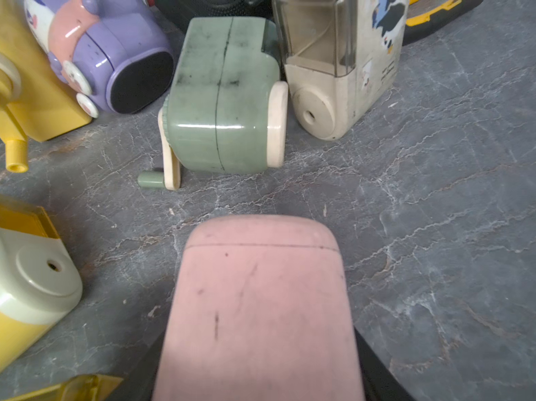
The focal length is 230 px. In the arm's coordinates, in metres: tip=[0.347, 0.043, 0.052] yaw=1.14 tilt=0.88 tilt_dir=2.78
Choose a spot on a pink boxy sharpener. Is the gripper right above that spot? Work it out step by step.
Pink boxy sharpener: at (257, 299)
Going straight down, the gripper lands at: (263, 328)
Gap right in the picture ~ 0.001 m
Gap up in the picture ~ 0.009 m
Picture right, in the arm's axes = (cos(yaw), sin(yaw)) = (cos(1.14), sin(1.14)) = (0.418, 0.909)
Picture up, in the arm's axes = (-sin(yaw), cos(yaw)) = (-0.909, 0.418)
Move = gap right * picture right + gap up * picture up = 0.001 * (0.418, 0.909) + 0.009 * (-0.909, 0.418) = (-0.008, 0.005) m
New position = tip + move = (0.347, 0.043) + (-0.008, 0.005) = (0.339, 0.048) m
Distance to move = sqrt((-0.008)**2 + 0.005**2) = 0.009 m
Lined up (within 0.02 m)? 0.009 < 0.02, so yes
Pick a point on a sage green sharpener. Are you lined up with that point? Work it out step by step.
Sage green sharpener: at (223, 105)
Going straight down, the gripper lands at: (263, 328)
Gap right in the picture ~ -0.020 m
Gap up in the picture ~ 0.100 m
Picture right, in the arm's axes = (cos(yaw), sin(yaw)) = (cos(1.14), sin(1.14)) = (0.418, 0.909)
Picture up, in the arm's axes = (-sin(yaw), cos(yaw)) = (-0.909, 0.418)
Move = gap right * picture right + gap up * picture up = -0.020 * (0.418, 0.909) + 0.100 * (-0.909, 0.418) = (-0.099, 0.024) m
New position = tip + move = (0.347, 0.043) + (-0.099, 0.024) = (0.248, 0.067) m
Distance to move = sqrt((-0.099)**2 + 0.024**2) = 0.102 m
Lined up (within 0.02 m)? 0.102 >= 0.02, so no
